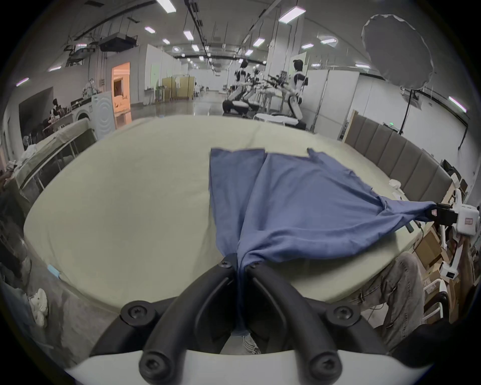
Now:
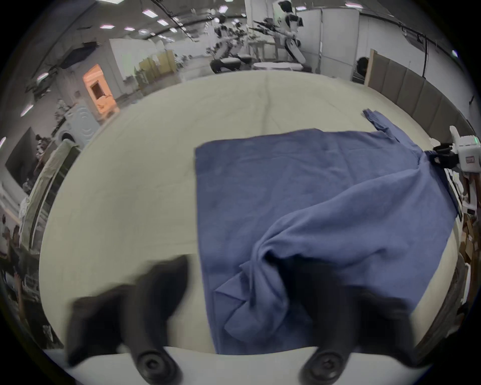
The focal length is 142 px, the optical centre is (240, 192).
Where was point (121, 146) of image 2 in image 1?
[157, 142]
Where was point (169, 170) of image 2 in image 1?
[194, 159]
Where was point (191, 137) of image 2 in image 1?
[206, 150]
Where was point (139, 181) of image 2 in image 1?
[175, 160]
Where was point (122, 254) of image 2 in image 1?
[161, 182]
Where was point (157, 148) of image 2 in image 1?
[186, 149]
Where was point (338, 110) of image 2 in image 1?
[294, 152]
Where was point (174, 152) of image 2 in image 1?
[196, 153]
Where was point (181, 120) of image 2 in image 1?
[200, 140]
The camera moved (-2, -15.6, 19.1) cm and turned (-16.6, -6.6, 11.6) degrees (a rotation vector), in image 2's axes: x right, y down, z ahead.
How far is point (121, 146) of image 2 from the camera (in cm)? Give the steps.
In image 1: (157, 142)
Lens distortion: too large to triangulate
Estimated depth ≈ 27.6 cm
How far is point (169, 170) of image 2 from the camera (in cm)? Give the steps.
In image 1: (194, 159)
Lens distortion: too large to triangulate
Estimated depth ≈ 19.1 cm
